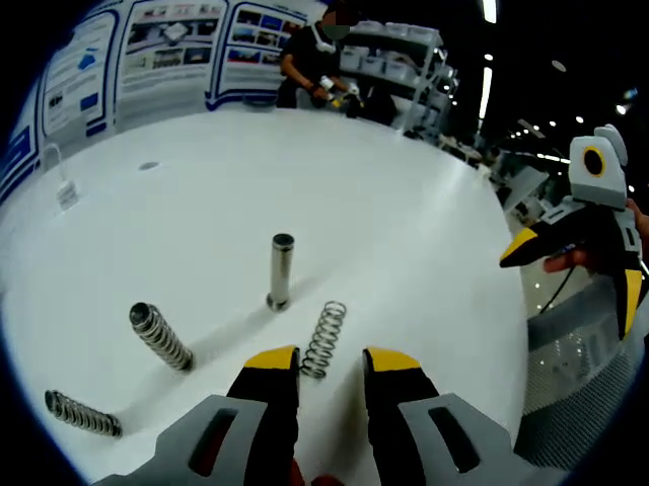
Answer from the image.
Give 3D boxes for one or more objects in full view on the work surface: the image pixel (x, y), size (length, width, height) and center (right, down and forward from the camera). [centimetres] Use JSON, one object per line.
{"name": "metal pin", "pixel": [283, 244], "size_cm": [1.2, 1.1, 5.8], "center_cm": [-2.7, 2.1, 12.6]}

